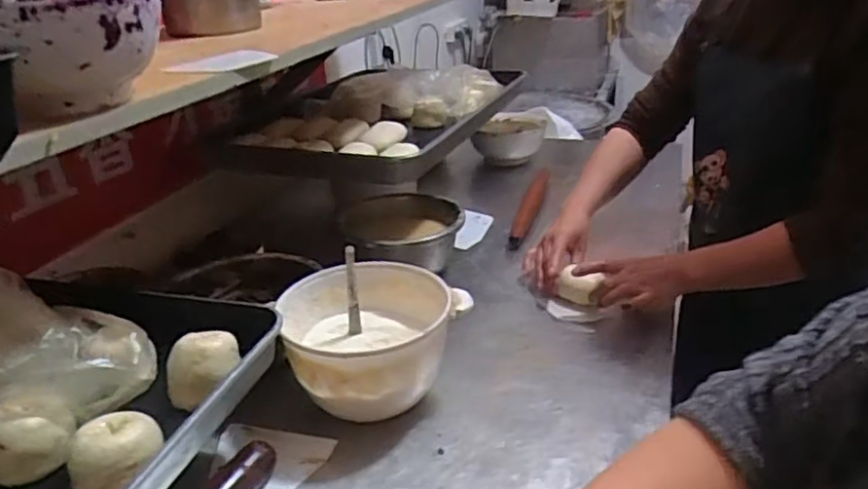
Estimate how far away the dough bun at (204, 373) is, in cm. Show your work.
Edge pixels: (234, 335), (170, 402)
Actual size: about 8.4 cm
Apparent size = sqrt((234 - 170)^2 + (402 - 335)^2) = 93 px
Focal length: about 650 px
Distance = focal length * actual size / apparent size = 650 * 8.4 / 93 = 58.7 cm
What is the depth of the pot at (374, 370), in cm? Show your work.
Edge pixels: (274, 305), (473, 304)
Actual size: about 22.0 cm
Apparent size = sqrt((473 - 274)^2 + (305 - 304)^2) = 199 px
Distance = focal length * actual size / apparent size = 650 * 22.0 / 199 = 71.9 cm
